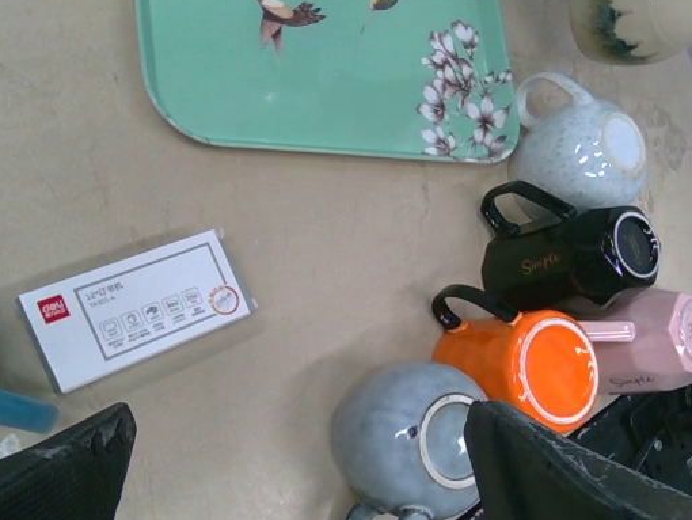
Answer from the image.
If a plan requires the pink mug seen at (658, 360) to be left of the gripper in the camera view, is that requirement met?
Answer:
No.
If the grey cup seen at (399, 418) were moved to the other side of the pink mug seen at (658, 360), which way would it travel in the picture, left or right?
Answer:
Right.
